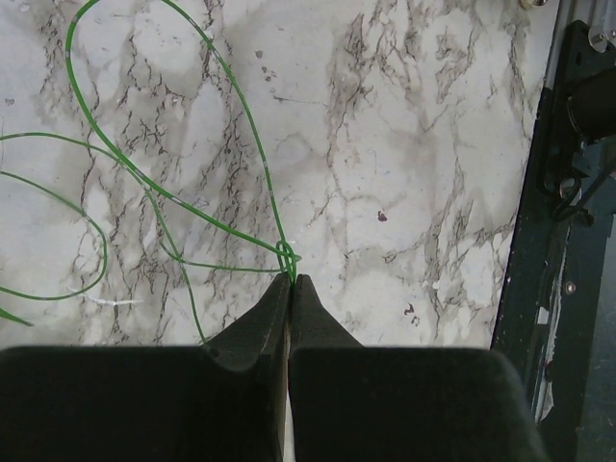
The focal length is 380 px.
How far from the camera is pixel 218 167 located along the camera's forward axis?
26.2cm

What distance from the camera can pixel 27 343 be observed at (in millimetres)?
216

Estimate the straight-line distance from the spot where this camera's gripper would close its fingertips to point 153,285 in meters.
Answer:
0.134

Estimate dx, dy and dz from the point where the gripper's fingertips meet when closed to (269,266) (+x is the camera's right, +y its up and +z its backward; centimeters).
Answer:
(-2.3, -0.3, -12.1)

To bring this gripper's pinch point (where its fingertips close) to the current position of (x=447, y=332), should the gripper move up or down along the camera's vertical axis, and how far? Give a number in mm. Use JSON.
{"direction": "down", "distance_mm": 64}

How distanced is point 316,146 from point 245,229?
0.277 ft

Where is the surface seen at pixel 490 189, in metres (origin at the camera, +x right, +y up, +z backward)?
(0.167, 0.043, -0.350)

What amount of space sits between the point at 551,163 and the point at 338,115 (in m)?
0.228

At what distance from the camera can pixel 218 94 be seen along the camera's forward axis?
0.873ft

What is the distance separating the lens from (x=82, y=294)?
0.748 ft

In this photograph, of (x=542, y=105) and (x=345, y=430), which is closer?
(x=345, y=430)

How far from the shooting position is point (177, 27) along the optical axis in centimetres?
25.9

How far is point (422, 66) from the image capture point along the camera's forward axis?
332 millimetres

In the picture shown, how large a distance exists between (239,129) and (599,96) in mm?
337

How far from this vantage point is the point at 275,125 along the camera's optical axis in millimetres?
280

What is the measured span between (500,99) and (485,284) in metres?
0.180

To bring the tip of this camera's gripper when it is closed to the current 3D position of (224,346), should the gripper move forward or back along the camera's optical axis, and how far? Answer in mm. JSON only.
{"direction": "back", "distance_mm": 71}

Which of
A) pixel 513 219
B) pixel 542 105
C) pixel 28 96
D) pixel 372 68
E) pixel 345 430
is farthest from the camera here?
pixel 542 105

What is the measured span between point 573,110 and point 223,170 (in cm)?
35.0

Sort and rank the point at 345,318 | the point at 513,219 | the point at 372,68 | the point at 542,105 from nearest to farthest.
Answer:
the point at 345,318
the point at 372,68
the point at 513,219
the point at 542,105

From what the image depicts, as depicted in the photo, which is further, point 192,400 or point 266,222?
point 266,222

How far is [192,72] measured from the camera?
0.856 feet

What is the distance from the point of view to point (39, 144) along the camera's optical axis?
0.226m

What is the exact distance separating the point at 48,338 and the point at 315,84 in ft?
0.819

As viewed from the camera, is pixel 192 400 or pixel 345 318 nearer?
pixel 192 400

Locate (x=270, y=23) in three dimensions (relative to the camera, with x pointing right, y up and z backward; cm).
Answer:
(-3.1, 16.1, -28.4)

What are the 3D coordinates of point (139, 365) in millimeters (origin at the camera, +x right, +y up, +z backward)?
(-15, -11, -32)
